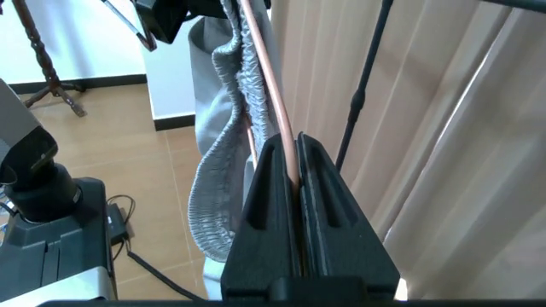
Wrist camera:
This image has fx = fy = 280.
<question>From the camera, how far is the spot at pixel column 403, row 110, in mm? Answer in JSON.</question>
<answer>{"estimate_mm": 858}</answer>
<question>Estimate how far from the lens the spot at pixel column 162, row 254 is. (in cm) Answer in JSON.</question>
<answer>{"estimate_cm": 141}</answer>
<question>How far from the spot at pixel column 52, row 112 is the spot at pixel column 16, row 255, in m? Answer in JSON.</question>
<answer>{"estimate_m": 2.60}</answer>
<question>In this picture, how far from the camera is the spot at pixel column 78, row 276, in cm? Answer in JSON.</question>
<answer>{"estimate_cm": 41}</answer>
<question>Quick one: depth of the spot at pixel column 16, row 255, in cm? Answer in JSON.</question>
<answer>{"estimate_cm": 43}</answer>
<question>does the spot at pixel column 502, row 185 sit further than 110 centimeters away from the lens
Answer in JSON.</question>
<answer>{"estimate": false}</answer>
